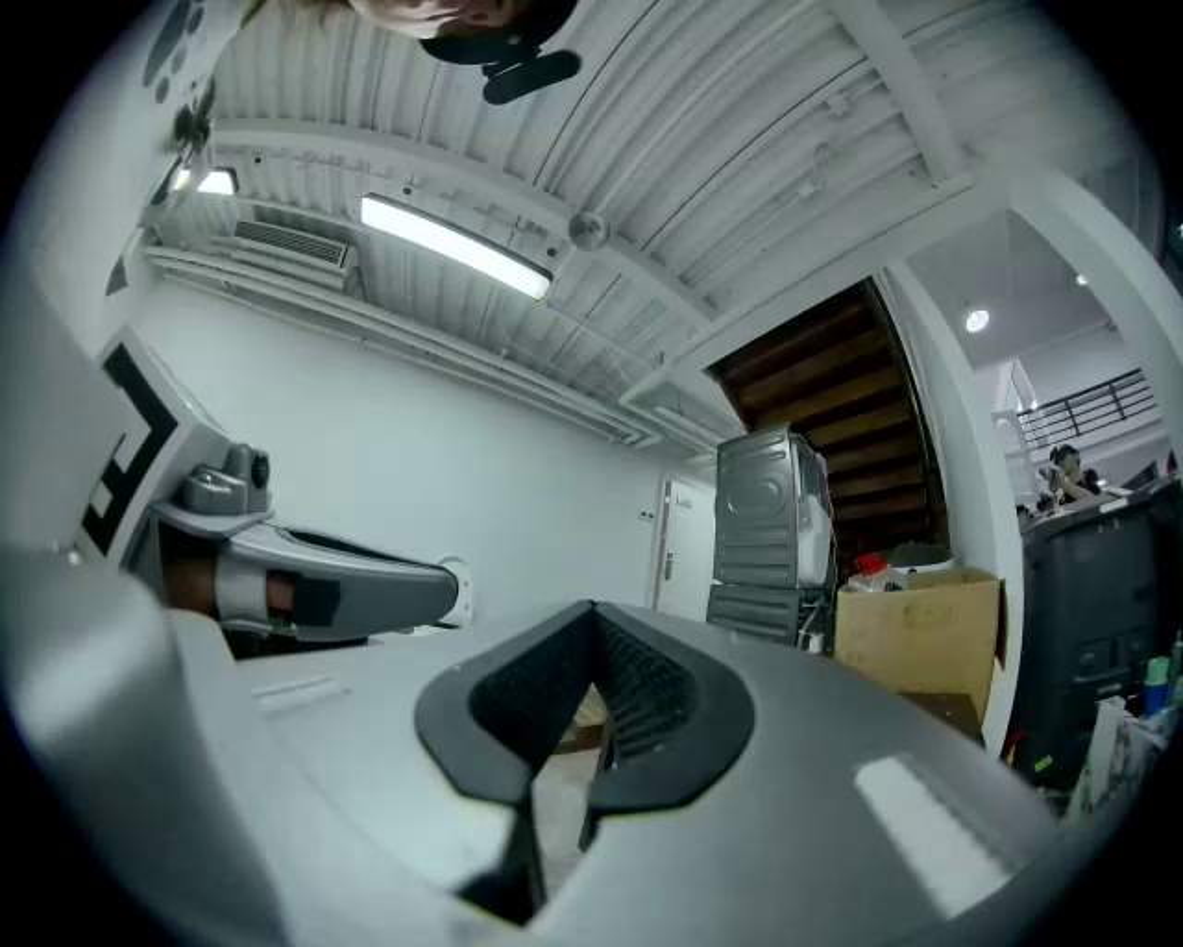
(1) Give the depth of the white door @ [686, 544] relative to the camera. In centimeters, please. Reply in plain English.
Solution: Along the camera's viewing axis, the white door @ [686, 544] is 323 centimetres out.
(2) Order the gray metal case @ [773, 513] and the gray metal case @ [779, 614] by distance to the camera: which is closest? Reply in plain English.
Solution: Comparing how far the gray metal case @ [773, 513] and the gray metal case @ [779, 614] are from the camera, the nearer is the gray metal case @ [779, 614].
